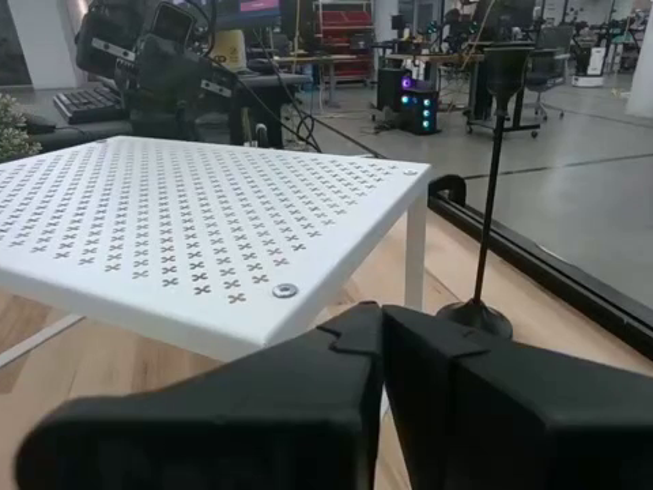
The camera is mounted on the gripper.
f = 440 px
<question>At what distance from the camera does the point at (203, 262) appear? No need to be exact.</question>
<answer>roughly 19 centimetres</answer>
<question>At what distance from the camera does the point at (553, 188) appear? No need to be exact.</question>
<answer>roughly 344 centimetres</answer>
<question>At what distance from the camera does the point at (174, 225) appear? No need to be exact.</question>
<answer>roughly 23 centimetres</answer>
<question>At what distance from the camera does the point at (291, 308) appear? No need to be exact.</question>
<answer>roughly 16 centimetres</answer>
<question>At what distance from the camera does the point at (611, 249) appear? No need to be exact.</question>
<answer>roughly 247 centimetres</answer>
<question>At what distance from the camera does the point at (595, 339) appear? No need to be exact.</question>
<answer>roughly 38 centimetres</answer>
